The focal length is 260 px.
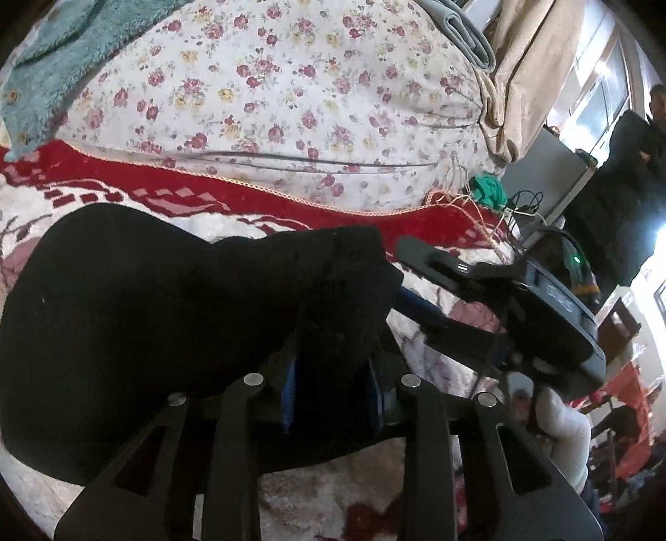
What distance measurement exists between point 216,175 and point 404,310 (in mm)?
325

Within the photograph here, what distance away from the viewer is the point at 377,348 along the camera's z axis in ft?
0.322

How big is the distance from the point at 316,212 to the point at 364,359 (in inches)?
13.34

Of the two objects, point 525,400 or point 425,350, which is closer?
point 525,400

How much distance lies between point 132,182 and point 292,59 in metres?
0.318

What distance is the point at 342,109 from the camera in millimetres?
392

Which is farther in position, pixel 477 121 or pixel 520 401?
pixel 477 121

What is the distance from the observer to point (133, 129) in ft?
0.794

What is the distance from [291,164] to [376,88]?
0.829ft

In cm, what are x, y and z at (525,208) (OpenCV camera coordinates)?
(58.2, -18.9, 58.2)

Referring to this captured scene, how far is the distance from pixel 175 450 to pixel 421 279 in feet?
1.389

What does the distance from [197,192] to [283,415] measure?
0.291m

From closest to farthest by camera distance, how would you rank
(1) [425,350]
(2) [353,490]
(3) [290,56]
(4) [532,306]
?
(4) [532,306]
(2) [353,490]
(1) [425,350]
(3) [290,56]

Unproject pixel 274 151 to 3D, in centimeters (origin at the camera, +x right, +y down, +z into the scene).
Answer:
(-8.4, -18.3, 35.0)

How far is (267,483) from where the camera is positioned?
10.4 cm

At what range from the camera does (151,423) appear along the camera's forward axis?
0.176 feet

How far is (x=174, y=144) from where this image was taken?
0.283 metres

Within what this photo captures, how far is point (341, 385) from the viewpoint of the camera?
0.318 feet

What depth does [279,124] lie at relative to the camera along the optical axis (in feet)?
1.121

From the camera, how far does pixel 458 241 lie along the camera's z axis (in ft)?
1.419

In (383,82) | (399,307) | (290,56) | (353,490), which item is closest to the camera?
(353,490)

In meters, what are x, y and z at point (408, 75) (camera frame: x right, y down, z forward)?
(0.163, -0.410, 0.398)

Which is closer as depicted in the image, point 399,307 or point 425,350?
point 399,307
